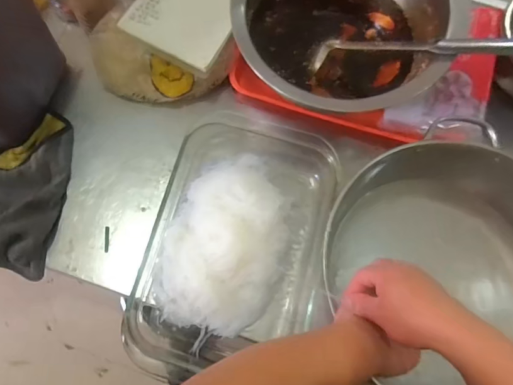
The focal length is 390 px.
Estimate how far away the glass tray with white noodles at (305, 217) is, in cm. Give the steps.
Edge pixels: (218, 112), (216, 362)
True span ≈ 36.5 cm
Span in pixels = √((218 - 216)² + (362 - 112)²) = 250 px
Depth = focal length × true span / span in pixels = 390 × 36.5 / 250 = 56.9 cm
